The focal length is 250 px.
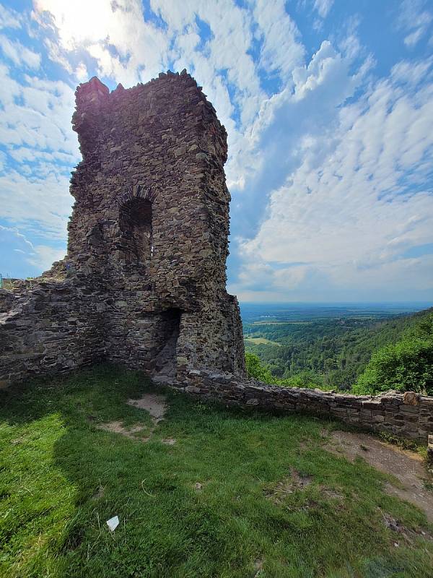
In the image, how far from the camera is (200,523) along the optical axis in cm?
338

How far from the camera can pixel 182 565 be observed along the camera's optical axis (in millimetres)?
2807

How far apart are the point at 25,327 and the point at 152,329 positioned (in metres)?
4.13

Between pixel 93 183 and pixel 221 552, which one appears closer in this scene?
pixel 221 552

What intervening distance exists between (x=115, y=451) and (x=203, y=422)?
99.5 inches

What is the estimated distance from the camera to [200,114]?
9.63 meters

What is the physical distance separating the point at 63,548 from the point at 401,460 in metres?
6.30

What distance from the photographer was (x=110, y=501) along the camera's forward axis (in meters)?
3.53

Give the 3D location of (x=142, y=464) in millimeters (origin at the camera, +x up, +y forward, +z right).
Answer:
(-3203, 4637, -1354)

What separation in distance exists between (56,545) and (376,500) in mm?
4562

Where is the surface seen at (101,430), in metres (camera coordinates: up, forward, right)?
(-3.37, 6.02, -2.74)

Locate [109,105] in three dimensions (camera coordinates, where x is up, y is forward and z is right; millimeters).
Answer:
(8502, 11727, -4961)

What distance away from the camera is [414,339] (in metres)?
14.4

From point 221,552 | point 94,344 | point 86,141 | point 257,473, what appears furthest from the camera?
point 86,141

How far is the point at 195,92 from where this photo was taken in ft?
32.3

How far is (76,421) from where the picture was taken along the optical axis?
621 cm

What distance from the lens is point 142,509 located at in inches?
136

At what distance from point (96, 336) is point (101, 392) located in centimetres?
283

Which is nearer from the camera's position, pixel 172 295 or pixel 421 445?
pixel 421 445

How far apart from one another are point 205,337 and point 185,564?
6.97m

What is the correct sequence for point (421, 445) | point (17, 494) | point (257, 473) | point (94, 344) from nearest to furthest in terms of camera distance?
point (17, 494) < point (257, 473) < point (421, 445) < point (94, 344)

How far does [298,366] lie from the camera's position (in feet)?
243

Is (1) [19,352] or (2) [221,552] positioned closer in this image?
(2) [221,552]
